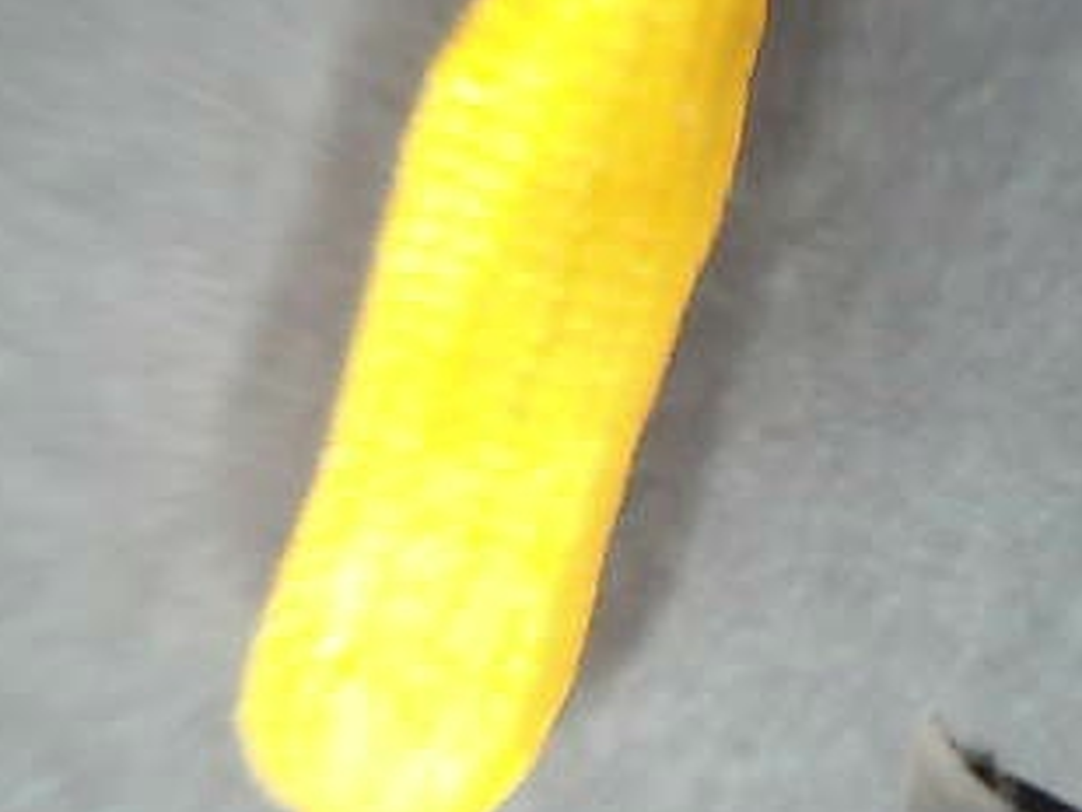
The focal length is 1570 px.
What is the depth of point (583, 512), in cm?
19.7
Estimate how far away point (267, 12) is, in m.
0.225
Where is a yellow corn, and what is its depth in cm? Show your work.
Position in the image: (572, 134)
Edge pixels: (368, 282), (659, 375)
Apparent size = √((659 − 368)² + (375 − 282)²) = 305 px
Physical size ≈ 3.8 cm
Distance = focal length × physical size / apparent size = 1570 × 3.8 / 305 = 19.6 cm
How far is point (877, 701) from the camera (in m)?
0.223
